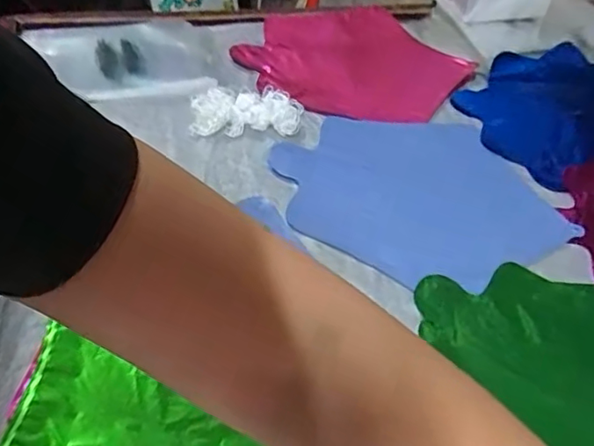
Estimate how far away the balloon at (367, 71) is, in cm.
66.0
